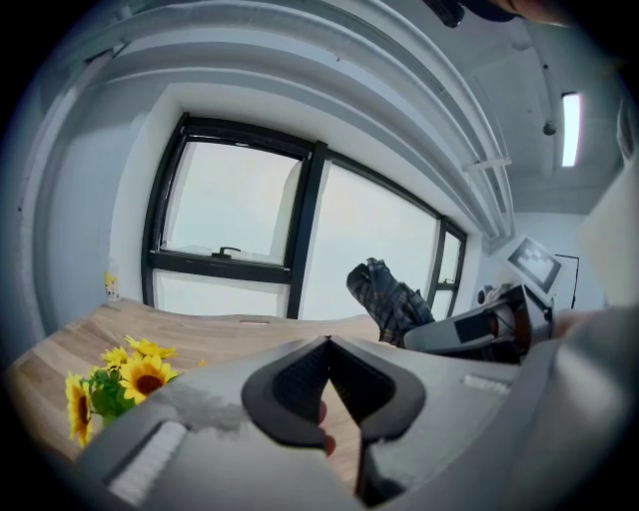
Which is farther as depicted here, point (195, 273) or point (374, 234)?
point (374, 234)

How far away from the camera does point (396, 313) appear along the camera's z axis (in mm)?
157

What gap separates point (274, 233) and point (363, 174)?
796 mm

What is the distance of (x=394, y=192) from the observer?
1188 millimetres

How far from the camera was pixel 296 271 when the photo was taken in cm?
86.8

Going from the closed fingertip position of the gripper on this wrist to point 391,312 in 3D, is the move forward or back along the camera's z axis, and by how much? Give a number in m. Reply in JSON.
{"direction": "forward", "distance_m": 0.053}

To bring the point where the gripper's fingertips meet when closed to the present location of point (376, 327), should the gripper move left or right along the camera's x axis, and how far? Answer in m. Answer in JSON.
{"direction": "right", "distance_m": 0.263}

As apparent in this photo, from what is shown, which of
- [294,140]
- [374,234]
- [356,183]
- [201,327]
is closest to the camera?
[201,327]

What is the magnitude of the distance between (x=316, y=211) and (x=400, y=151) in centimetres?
70.6

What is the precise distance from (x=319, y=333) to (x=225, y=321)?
373 millimetres

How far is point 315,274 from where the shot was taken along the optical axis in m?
1.01

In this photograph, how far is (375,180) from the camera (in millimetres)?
1083

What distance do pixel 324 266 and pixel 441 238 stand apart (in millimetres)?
1491

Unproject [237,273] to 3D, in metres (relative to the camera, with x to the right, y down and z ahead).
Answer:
(-0.478, 0.094, 0.783)

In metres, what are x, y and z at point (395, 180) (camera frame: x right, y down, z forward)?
(0.620, -0.648, 1.106)

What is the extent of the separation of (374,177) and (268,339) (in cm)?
124.0

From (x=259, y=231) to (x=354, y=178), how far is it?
79.2 cm

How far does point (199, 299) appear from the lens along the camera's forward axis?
2.387 feet

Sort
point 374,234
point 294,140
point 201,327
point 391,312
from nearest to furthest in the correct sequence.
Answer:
point 391,312, point 201,327, point 294,140, point 374,234

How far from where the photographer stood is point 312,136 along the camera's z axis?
793mm

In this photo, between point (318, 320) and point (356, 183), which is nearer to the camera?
point (318, 320)

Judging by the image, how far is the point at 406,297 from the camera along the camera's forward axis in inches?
6.39

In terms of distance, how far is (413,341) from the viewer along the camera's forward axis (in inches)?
4.89

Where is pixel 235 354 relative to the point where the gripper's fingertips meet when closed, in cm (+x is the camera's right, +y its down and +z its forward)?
(-25.5, 22.6, 24.2)

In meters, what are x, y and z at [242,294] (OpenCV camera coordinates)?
(-0.476, 0.226, 0.827)

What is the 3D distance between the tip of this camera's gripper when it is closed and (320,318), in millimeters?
1022

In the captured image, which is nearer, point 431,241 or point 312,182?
point 312,182
